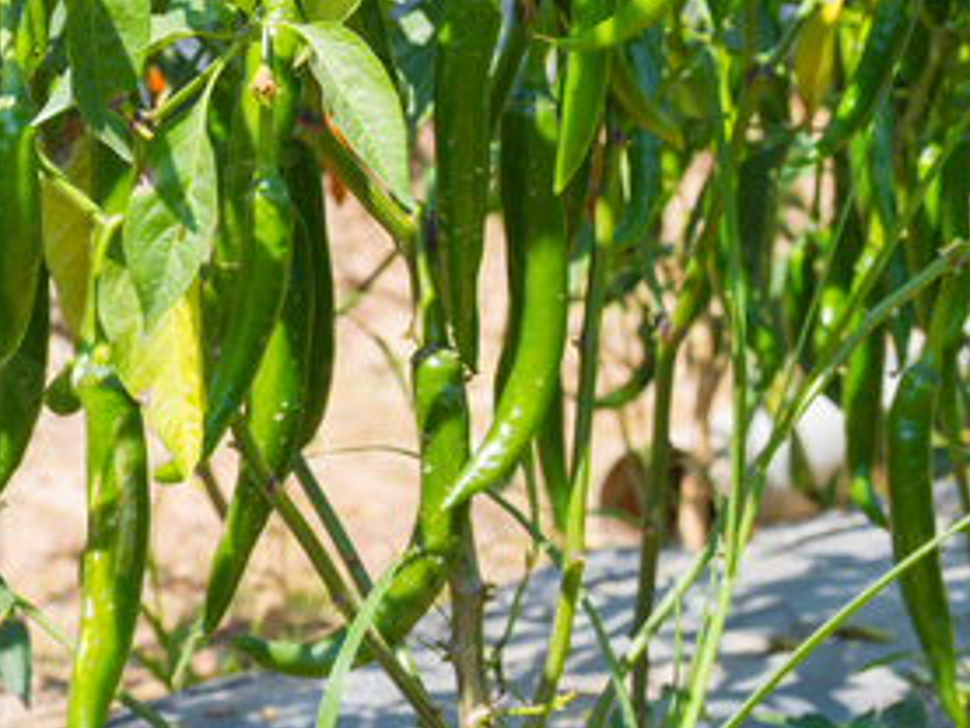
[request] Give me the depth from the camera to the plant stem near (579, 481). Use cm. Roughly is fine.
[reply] 94
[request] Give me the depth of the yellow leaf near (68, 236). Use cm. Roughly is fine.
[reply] 89
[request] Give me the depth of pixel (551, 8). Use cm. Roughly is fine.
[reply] 90
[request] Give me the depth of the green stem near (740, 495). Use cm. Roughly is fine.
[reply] 100
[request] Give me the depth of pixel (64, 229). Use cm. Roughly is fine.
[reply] 89
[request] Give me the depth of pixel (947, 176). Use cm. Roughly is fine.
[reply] 108
